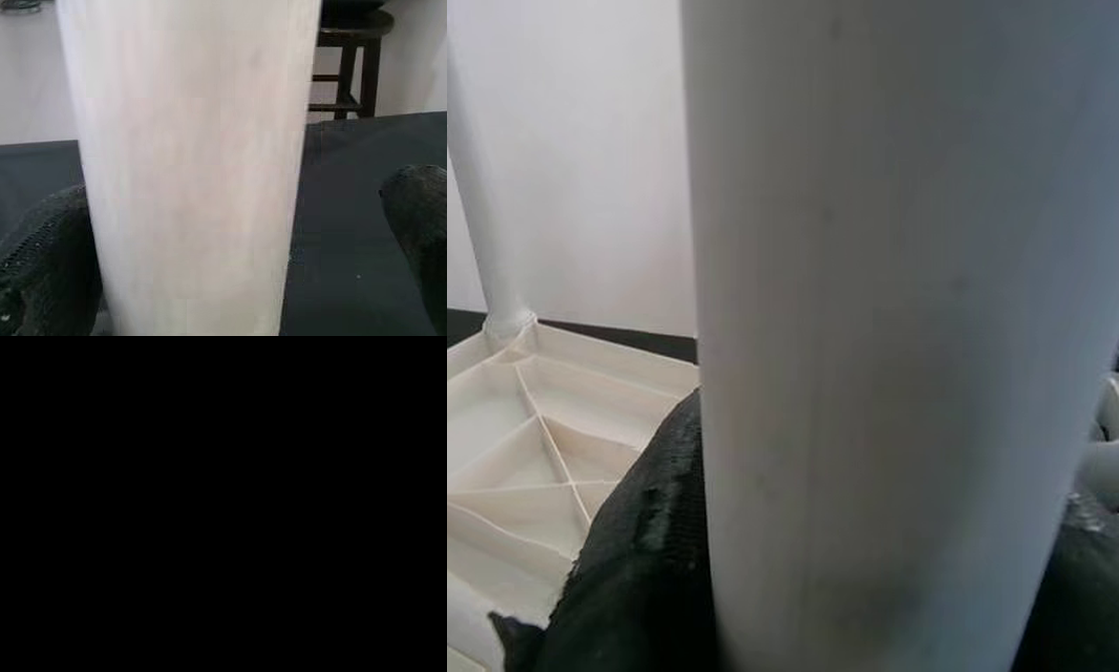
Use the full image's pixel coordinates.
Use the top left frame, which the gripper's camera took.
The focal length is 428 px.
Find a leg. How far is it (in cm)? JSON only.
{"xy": [201, 160], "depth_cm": 5.5}
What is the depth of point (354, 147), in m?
0.452
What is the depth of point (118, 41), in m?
0.051
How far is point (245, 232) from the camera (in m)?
0.061
